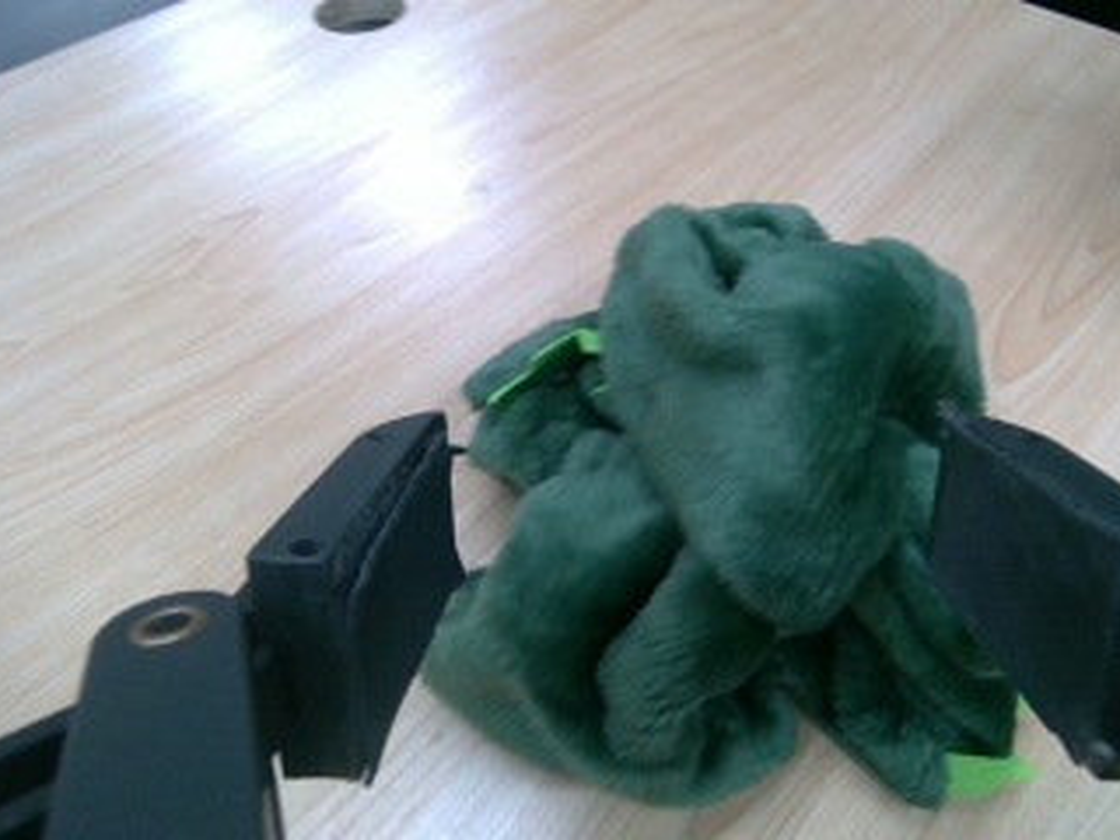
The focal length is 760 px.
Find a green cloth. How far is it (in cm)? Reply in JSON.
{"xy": [701, 603], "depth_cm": 14.3}
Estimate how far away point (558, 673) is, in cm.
16.0
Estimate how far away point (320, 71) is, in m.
0.376
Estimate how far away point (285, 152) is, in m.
0.338
